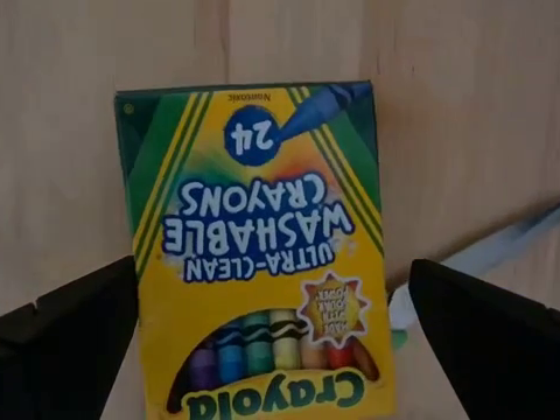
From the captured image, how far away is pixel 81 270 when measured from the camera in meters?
0.130

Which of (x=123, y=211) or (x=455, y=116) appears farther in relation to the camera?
(x=455, y=116)

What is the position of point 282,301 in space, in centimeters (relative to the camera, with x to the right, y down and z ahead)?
(0.1, 2.7, 11.1)

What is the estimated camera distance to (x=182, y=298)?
0.344ft

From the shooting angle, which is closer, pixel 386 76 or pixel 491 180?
pixel 386 76

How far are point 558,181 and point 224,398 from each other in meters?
0.173

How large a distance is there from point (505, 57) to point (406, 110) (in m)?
0.047

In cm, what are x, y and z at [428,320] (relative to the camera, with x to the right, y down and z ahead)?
(3.8, 2.9, 10.1)

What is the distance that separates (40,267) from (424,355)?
0.166 meters

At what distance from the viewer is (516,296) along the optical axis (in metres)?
0.084

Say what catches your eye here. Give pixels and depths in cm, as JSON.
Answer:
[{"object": "yellow-green crayon box", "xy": [264, 244], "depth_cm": 10.9}]

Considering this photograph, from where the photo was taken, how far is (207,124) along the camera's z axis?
0.338 ft

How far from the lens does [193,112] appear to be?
10.2 centimetres

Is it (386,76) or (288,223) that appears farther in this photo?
(386,76)

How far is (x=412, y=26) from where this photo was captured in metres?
0.143

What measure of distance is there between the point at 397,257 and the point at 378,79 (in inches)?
2.87

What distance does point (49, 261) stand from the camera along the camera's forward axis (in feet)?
0.415

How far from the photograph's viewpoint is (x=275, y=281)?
110mm
